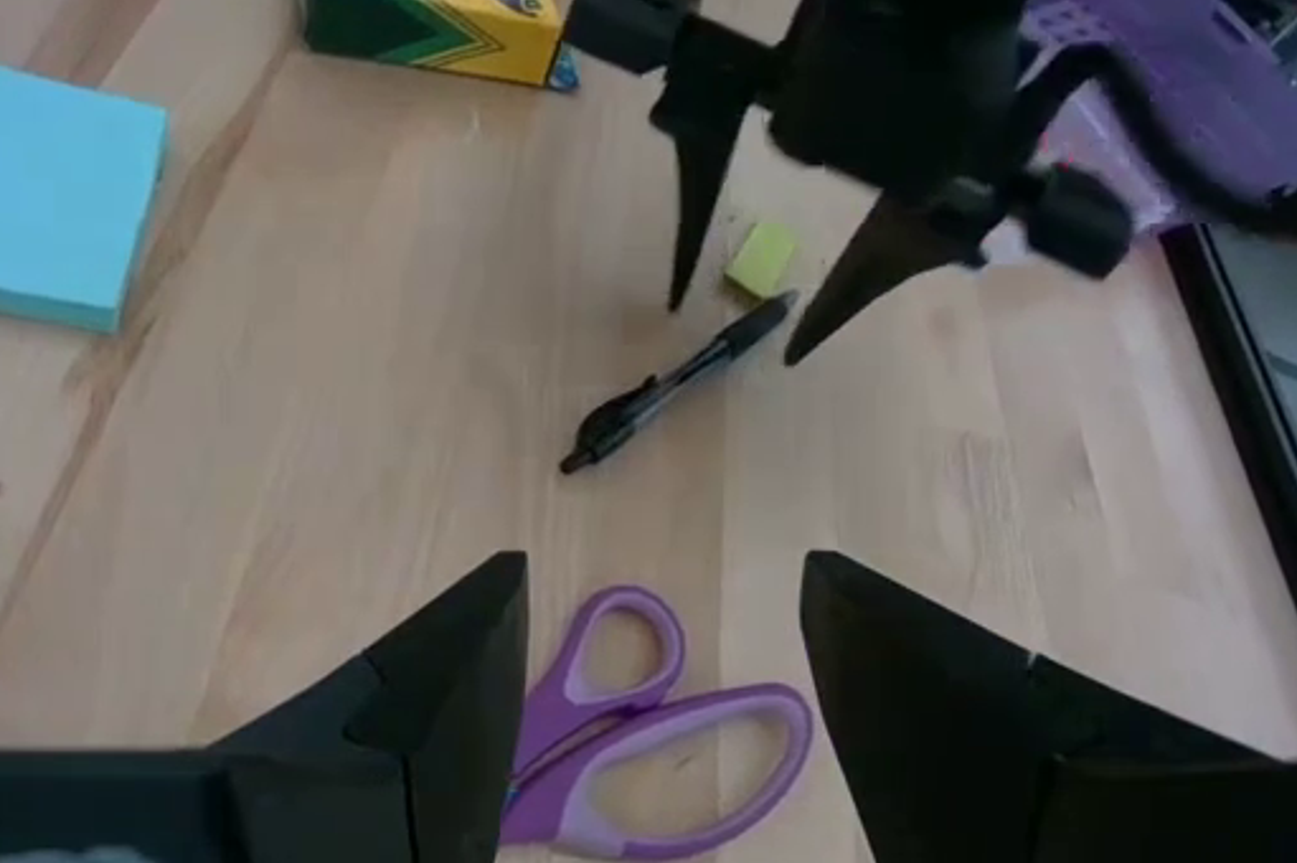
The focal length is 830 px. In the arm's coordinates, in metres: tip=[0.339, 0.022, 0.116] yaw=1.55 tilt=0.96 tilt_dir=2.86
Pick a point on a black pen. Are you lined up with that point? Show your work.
Black pen: at (618, 420)
Going straight down, the gripper lands at: (455, 758)
Offset right in the image ≈ 0.045 m
Offset up in the image ≈ 0.110 m
Image right, in the arm's axes = (cos(yaw), sin(yaw)) = (cos(1.55), sin(1.55)) = (0.021, 1.000)
Image up, in the arm's axes = (-sin(yaw), cos(yaw)) = (-1.000, 0.021)
Move = offset right × image right + offset up × image up = 0.045 × (0.021, 1.000) + 0.110 × (-1.000, 0.021) = (-0.109, 0.047) m
Target = tip + move = (0.339, 0.022) + (-0.109, 0.047) = (0.230, 0.069) m
Length of the move = √((-0.109)² + 0.047²) = 0.119 m
Lined up (within 0.02 m)? 0.119 ≥ 0.02, so no
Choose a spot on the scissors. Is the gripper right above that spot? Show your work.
Scissors: at (549, 816)
Going straight down, the gripper lands at: (455, 758)
Offset right in the image ≈ 0.024 m
Offset up in the image ≈ -0.012 m
Image right, in the arm's axes = (cos(yaw), sin(yaw)) = (cos(1.55), sin(1.55)) = (0.021, 1.000)
Image up, in the arm's axes = (-sin(yaw), cos(yaw)) = (-1.000, 0.021)
Move = offset right × image right + offset up × image up = 0.024 × (0.021, 1.000) + (-0.012) × (-1.000, 0.021) = (0.013, 0.024) m
Target = tip + move = (0.339, 0.022) + (0.013, 0.024) = (0.352, 0.046) m
Length of the move = √(0.013² + 0.024²) = 0.027 m
Lined up (within 0.02 m)? 0.027 ≥ 0.02, so no
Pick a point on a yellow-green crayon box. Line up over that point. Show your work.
Yellow-green crayon box: at (455, 26)
Going straight down, the gripper lands at: (455, 758)
Offset right in the image ≈ -0.029 m
Offset up in the image ≈ 0.262 m
Image right, in the arm's axes = (cos(yaw), sin(yaw)) = (cos(1.55), sin(1.55)) = (0.021, 1.000)
Image up, in the arm's axes = (-sin(yaw), cos(yaw)) = (-1.000, 0.021)
Move = offset right × image right + offset up × image up = -0.029 × (0.021, 1.000) + 0.262 × (-1.000, 0.021) = (-0.263, -0.023) m
Target = tip + move = (0.339, 0.022) + (-0.263, -0.023) = (0.076, -0.001) m
Length of the move = √((-0.263)² + (-0.023)²) = 0.264 m
Already lined up (within 0.02 m)? 0.264 ≥ 0.02, so no
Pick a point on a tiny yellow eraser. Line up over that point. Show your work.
Tiny yellow eraser: at (760, 267)
Going straight down, the gripper lands at: (455, 758)
Offset right in the image ≈ 0.110 m
Offset up in the image ≈ 0.200 m
Image right, in the arm's axes = (cos(yaw), sin(yaw)) = (cos(1.55), sin(1.55)) = (0.021, 1.000)
Image up, in the arm's axes = (-sin(yaw), cos(yaw)) = (-1.000, 0.021)
Move = offset right × image right + offset up × image up = 0.110 × (0.021, 1.000) + 0.200 × (-1.000, 0.021) = (-0.198, 0.114) m
Target = tip + move = (0.339, 0.022) + (-0.198, 0.114) = (0.141, 0.136) m
Length of the move = √((-0.198)² + 0.114²) = 0.228 m
Already lined up (within 0.02 m)? 0.228 ≥ 0.02, so no
